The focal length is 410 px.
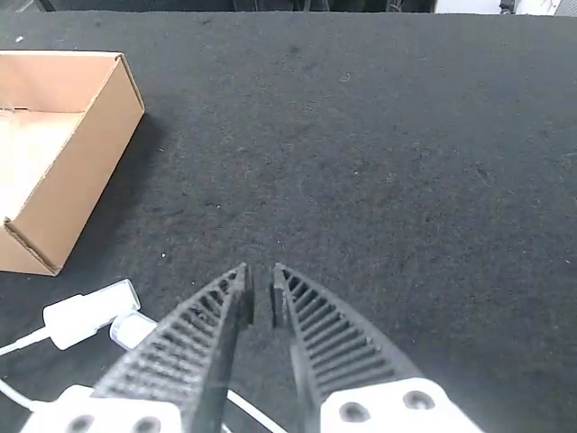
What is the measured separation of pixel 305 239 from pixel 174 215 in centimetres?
10.5

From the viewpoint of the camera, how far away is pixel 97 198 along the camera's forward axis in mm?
327

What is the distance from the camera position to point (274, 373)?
0.239m

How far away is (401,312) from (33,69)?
1.247ft

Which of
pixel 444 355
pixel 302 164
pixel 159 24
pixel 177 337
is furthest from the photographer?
pixel 159 24

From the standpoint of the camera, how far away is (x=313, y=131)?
1.188 ft

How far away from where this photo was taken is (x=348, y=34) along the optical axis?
44.7 cm

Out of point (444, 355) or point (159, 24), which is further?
point (159, 24)

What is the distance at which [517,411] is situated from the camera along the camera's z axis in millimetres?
217

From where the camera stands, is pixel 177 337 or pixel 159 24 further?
pixel 159 24

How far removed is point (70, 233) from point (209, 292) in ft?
0.730

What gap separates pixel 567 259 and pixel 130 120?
0.359 meters

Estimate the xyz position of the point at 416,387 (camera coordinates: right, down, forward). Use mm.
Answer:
(27, 35, 81)

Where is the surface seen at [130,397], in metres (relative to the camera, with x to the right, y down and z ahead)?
(-0.031, 0.037, 0.082)

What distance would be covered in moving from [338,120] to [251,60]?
13.1 cm

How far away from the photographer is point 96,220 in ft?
1.047

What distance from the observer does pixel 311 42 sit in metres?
0.443

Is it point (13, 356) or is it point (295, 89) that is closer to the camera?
point (13, 356)

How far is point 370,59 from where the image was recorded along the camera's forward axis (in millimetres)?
417

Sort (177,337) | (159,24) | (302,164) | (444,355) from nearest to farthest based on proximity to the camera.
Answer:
(177,337)
(444,355)
(302,164)
(159,24)

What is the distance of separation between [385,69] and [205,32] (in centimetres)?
21.4

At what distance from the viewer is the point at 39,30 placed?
1.676 feet

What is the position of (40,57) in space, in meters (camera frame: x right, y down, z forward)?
(-0.216, -0.139, 0.364)
